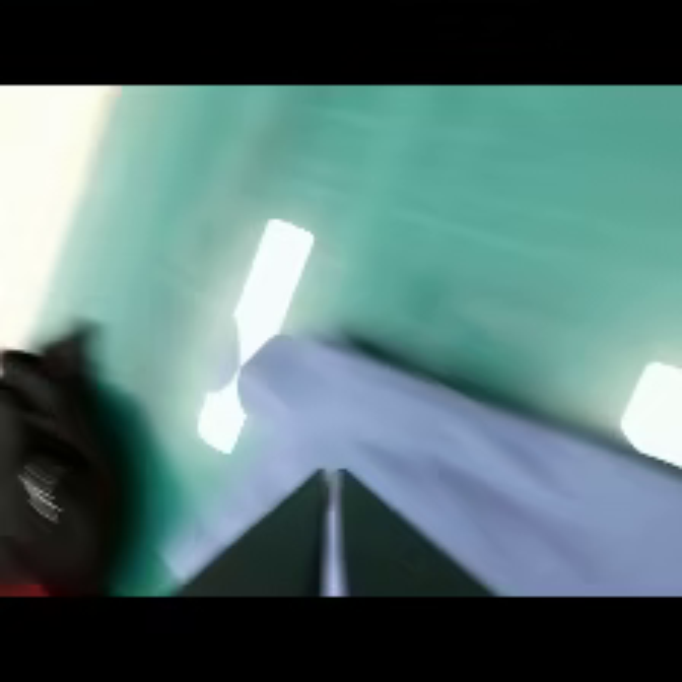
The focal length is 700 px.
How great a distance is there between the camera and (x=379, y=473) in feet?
1.135

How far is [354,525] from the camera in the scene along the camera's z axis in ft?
0.448

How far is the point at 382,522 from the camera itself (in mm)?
133

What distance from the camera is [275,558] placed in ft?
0.380

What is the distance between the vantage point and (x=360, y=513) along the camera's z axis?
0.138m

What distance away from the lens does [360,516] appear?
0.137 m
